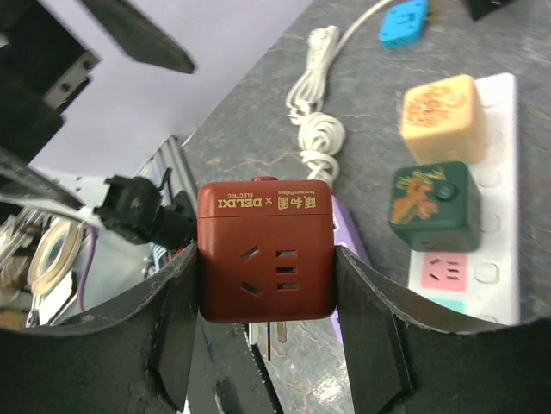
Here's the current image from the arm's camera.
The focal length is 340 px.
A box must be placed so both the red plug and the green cube at (x=435, y=215) are to its right in the image. Which one should it sit just beside, the green cube at (x=435, y=215) or the red plug? Return JSON.
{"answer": "the red plug"}
After the wrist spins the camera half a turn around its viewing axis, where would the white power strip be relative to the red plug: right or left? Return JSON.
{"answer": "left"}
Which way, right or left, should you tell someone standing in front of the camera and facing it to turn so the white power strip is straight ahead? Return JSON.
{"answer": "left"}
